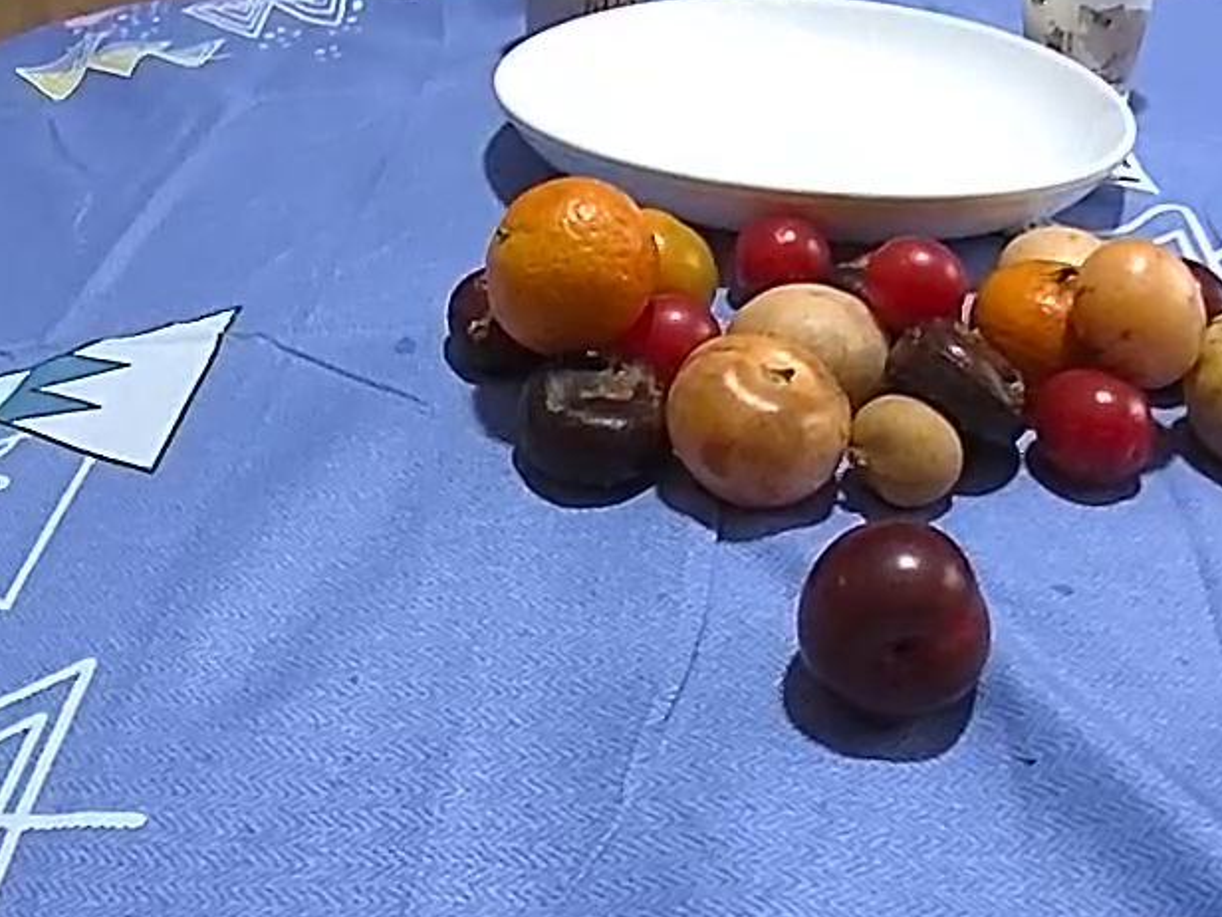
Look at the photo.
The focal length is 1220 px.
What's the actual width across the small orange fruit at pixel [578, 259]?
4.9 cm
Who is nearer to the camera, the white plate at pixel [731, 106] or the small orange fruit at pixel [578, 259]?
the small orange fruit
